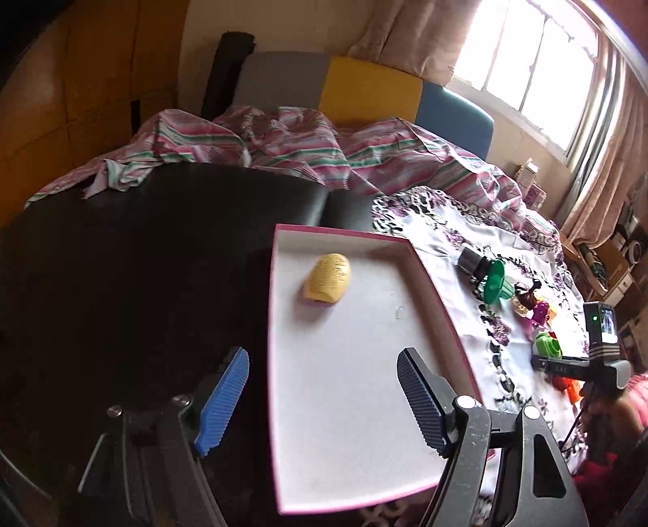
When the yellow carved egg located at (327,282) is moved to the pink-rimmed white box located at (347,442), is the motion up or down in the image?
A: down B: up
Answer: A
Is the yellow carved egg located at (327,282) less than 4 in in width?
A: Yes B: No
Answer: A
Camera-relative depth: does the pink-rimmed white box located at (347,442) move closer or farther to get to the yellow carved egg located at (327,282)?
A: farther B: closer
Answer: A
